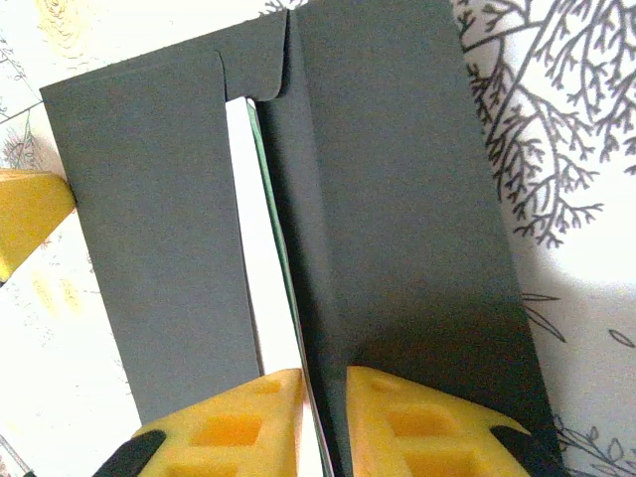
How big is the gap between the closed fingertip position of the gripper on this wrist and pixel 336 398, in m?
0.006

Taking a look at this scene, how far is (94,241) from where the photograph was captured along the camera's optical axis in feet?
0.51

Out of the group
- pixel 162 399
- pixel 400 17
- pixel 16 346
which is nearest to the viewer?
pixel 400 17

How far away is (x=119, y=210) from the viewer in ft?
0.44

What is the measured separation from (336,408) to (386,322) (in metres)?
0.03

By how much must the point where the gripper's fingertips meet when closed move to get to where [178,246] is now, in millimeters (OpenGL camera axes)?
(-45, 33, -25)

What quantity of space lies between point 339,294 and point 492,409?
0.04 meters

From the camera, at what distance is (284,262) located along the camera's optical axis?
0.09 m

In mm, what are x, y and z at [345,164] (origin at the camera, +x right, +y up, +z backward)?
(5, 14, -74)

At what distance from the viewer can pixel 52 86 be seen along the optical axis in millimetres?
135

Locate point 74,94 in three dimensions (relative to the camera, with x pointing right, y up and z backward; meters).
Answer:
(-0.082, 0.048, -0.128)

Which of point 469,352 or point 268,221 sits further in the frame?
point 268,221

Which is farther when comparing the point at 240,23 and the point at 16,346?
the point at 16,346

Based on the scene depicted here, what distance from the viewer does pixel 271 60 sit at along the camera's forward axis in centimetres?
7.7

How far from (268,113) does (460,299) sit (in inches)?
2.10

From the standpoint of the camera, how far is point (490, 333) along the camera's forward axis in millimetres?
66

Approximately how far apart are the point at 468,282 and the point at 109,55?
11.2cm

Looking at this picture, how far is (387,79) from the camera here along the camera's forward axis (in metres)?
0.06

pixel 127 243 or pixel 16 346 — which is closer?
pixel 127 243

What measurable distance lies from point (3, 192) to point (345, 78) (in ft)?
0.42

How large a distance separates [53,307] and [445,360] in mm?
230

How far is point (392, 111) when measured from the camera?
65mm

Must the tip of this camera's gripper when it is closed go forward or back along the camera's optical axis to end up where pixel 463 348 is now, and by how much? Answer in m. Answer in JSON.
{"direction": "back", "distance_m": 0.023}

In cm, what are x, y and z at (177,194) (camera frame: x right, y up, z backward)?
(-4.1, 1.2, -11.0)

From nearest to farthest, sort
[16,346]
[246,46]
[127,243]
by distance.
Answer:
[246,46] → [127,243] → [16,346]

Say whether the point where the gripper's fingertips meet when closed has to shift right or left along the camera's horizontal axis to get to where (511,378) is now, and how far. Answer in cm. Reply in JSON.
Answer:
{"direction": "right", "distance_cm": 3.2}

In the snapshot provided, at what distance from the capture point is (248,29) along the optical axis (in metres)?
0.08
